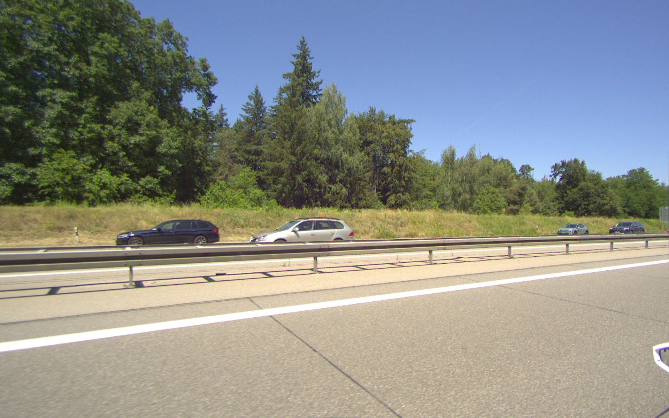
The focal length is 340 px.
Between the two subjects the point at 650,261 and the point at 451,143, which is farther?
the point at 451,143

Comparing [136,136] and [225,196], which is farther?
[225,196]

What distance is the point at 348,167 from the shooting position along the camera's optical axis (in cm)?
5207

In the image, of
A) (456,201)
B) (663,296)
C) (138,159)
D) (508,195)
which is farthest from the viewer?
(508,195)

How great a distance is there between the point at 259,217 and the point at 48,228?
1389 cm

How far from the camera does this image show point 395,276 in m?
7.78

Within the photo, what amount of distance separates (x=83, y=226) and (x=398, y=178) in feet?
153

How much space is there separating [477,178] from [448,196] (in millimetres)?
15214

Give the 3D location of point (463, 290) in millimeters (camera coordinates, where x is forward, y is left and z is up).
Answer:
(6503, -2391, -1438)

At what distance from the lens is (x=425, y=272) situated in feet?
27.0

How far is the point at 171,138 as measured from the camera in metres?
35.9

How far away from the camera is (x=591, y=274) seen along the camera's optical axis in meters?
8.50

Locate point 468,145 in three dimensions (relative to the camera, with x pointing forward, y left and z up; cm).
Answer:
(6339, -2419, 1183)

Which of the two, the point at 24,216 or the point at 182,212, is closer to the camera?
the point at 24,216

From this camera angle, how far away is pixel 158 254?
21.5 feet

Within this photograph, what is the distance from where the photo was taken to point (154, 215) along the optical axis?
25574 millimetres

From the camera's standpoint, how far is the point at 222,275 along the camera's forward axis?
7625mm

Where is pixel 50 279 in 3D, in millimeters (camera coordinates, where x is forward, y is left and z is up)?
(6916, 5782, -1321)

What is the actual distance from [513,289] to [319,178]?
144 ft

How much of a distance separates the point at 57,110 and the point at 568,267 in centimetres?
3791

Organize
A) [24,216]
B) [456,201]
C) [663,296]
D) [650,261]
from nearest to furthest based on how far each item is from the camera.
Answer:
[663,296], [650,261], [24,216], [456,201]

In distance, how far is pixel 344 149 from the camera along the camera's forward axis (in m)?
50.5

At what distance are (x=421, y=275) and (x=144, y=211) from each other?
24.5 metres
